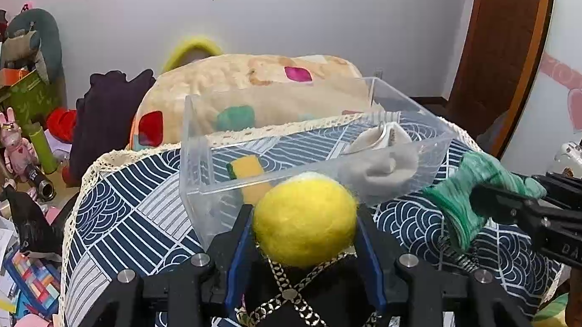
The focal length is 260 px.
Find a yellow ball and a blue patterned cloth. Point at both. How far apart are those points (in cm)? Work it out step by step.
Yellow ball: at (306, 218), depth ≈ 10.0 cm
Blue patterned cloth: at (131, 220), depth ≈ 21.0 cm
Gap in the image plane ≈ 18.3 cm
Depth gap = 21.0 - 10.0 = 11.0 cm
Distance = √(gap in the image plane² + depth gap²) = √(18.3² + 11.0²) = 21.4 cm
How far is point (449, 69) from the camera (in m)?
2.090
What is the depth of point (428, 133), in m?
0.268
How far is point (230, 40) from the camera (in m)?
1.372
